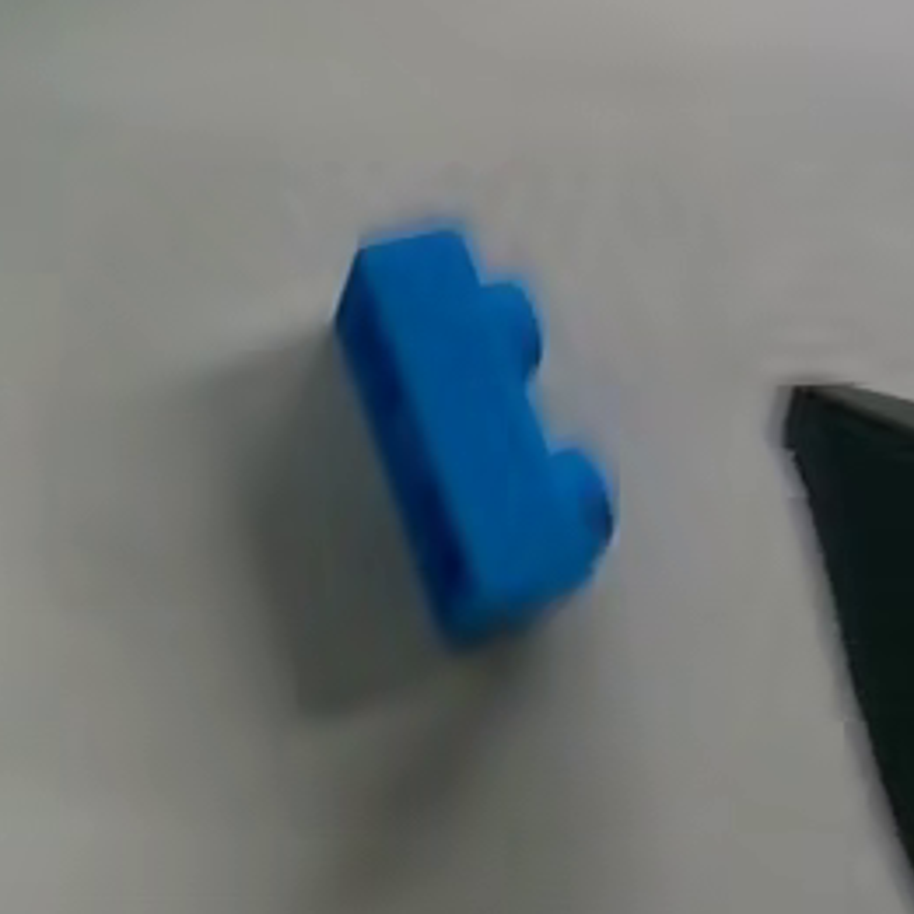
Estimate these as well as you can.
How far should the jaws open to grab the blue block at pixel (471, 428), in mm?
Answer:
14 millimeters.
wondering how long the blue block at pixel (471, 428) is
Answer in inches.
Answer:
1.3 inches.
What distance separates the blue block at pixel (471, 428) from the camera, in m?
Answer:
0.113 meters.
